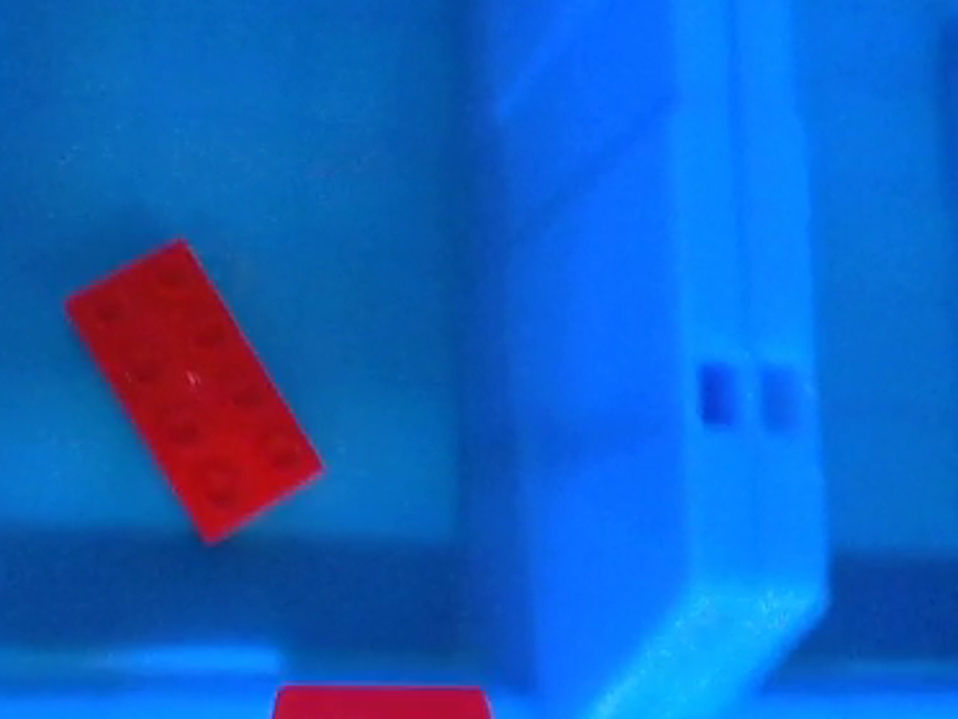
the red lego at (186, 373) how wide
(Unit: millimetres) 31 millimetres
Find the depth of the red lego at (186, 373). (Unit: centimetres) 22.9 centimetres
